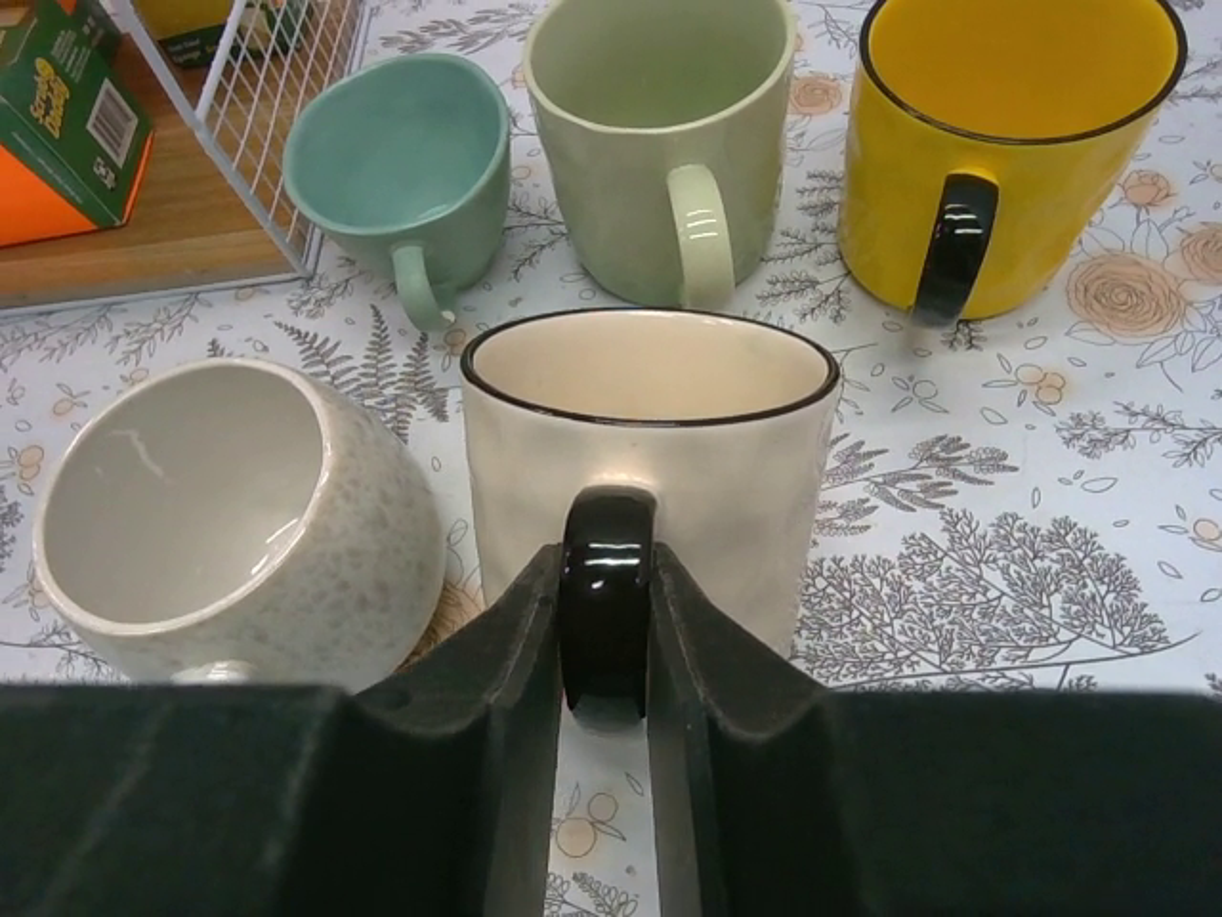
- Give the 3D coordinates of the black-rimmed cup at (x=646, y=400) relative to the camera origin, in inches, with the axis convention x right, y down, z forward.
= (0.4, -0.7, 7.6)
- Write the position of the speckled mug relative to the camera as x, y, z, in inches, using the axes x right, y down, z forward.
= (-5.0, 0.9, 10.1)
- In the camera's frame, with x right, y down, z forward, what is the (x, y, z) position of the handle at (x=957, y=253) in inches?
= (3.7, -2.3, 8.0)
